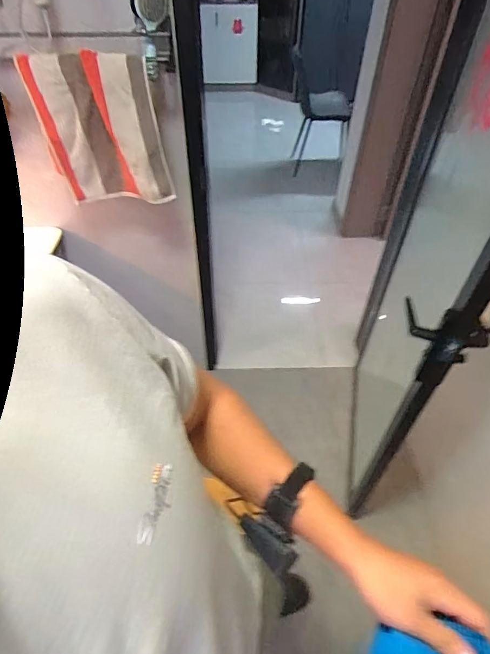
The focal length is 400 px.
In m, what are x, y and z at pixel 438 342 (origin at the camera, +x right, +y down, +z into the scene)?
(0.382, 0.031, 0.788)

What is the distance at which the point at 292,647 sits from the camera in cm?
122.7

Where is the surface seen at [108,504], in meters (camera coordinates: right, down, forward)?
(-0.075, 0.098, 0.222)

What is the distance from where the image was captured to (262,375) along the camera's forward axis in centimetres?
201.6

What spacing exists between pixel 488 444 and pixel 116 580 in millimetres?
1153

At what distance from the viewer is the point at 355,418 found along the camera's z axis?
1.79 metres

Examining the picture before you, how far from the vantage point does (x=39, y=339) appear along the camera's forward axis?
22.4 centimetres

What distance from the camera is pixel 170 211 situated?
52.88 inches

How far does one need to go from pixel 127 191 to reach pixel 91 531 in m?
1.08

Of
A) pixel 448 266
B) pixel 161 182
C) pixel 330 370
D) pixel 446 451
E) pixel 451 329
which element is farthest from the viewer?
pixel 330 370

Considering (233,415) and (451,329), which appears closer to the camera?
(233,415)

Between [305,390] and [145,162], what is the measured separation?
50.40 inches

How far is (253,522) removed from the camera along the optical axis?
44.7 cm

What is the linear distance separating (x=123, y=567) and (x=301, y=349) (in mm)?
1828

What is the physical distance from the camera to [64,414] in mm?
222

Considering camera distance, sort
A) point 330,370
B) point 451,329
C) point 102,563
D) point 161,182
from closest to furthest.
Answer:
1. point 102,563
2. point 451,329
3. point 161,182
4. point 330,370

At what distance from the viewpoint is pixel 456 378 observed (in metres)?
1.15

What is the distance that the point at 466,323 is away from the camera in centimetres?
75.8

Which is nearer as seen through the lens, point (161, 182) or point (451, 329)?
point (451, 329)

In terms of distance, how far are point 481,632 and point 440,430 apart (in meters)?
0.96

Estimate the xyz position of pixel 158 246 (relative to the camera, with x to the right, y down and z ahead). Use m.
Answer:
(-0.309, -0.288, 1.431)

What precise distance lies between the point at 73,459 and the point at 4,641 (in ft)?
0.26

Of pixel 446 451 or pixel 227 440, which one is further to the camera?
pixel 446 451
